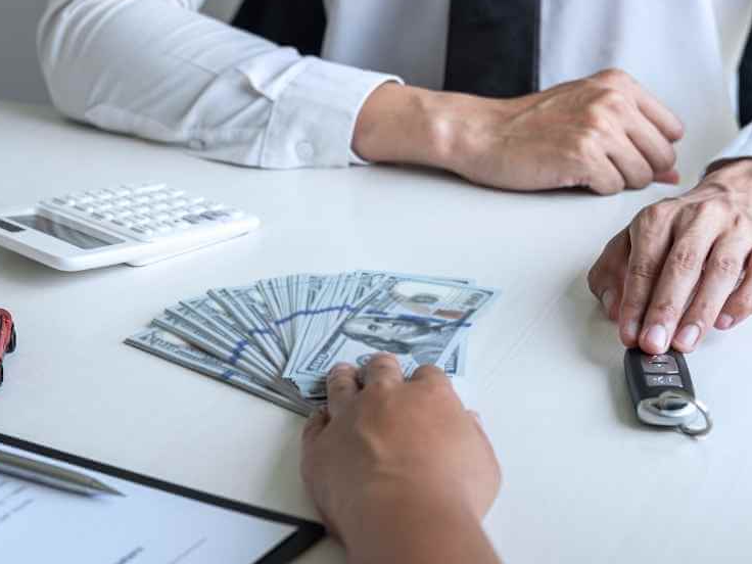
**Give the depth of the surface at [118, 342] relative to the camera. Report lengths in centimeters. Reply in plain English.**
From the lens, the surface at [118, 342] is about 101.4 cm away.

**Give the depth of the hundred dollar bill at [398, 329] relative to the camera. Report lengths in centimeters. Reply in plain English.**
From the lens, the hundred dollar bill at [398, 329] is about 101.7 cm away.

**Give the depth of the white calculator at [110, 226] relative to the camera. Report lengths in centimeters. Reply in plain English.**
From the lens, the white calculator at [110, 226] is about 113.9 cm away.

